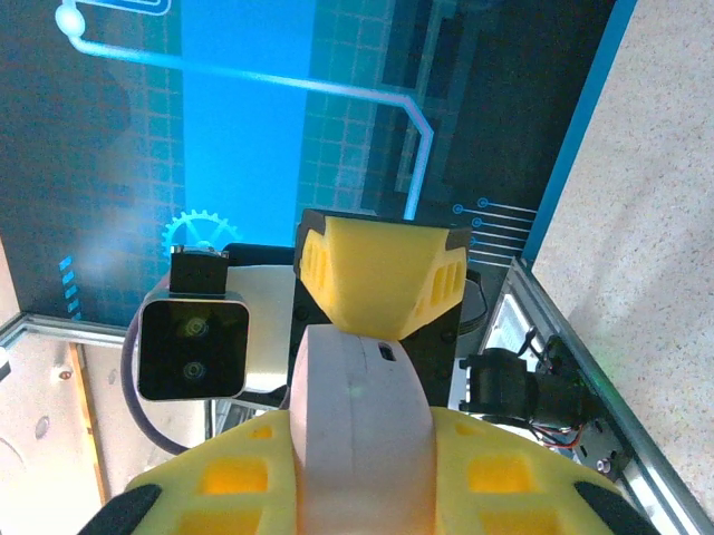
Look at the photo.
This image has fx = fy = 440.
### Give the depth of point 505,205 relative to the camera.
748 millimetres

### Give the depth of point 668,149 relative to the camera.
447 millimetres

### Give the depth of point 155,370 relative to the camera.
167 millimetres

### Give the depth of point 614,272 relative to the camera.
503 millimetres

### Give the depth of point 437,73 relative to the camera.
655 millimetres

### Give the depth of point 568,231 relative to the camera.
620 millimetres

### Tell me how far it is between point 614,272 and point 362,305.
495 millimetres

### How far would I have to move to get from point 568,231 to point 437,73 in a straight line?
303 millimetres

